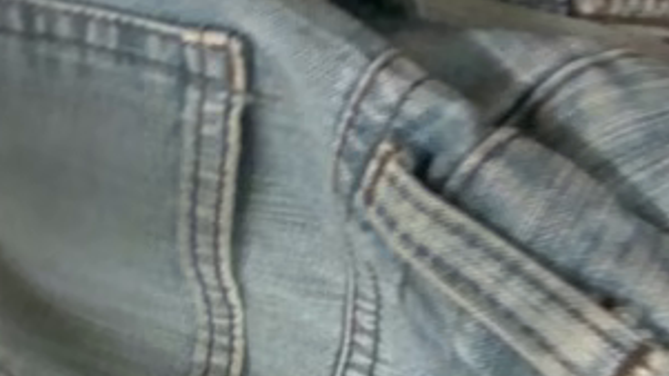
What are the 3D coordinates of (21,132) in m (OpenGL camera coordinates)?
(-0.102, 0.018, -0.229)

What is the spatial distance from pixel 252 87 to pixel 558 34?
0.074 m

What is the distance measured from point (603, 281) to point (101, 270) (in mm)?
155

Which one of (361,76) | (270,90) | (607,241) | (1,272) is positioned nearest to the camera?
(607,241)

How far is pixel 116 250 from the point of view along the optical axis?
21.8 centimetres

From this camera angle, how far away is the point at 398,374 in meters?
0.182

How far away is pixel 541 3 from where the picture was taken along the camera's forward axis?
174 mm

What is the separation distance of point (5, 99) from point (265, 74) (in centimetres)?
10.1

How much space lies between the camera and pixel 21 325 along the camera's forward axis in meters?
0.238

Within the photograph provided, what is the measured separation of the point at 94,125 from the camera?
0.214 metres

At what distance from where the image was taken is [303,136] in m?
0.180

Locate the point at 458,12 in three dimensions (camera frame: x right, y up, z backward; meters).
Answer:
(0.029, 0.042, -0.176)

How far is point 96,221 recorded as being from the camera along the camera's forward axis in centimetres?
22.0

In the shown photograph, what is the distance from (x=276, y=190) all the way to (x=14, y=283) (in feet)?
0.363

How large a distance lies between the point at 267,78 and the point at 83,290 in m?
0.099

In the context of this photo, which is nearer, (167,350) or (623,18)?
(623,18)

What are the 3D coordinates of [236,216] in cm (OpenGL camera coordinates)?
(-2.7, -0.8, -19.8)

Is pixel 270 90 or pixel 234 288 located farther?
pixel 234 288

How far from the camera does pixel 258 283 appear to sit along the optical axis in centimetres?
20.0

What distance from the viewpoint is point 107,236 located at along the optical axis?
0.717 ft

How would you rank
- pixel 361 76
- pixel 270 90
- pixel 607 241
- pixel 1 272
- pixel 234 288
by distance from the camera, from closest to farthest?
pixel 607 241
pixel 361 76
pixel 270 90
pixel 234 288
pixel 1 272

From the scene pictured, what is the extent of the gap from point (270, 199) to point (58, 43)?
0.273 feet

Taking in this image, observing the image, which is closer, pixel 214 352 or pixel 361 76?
pixel 361 76
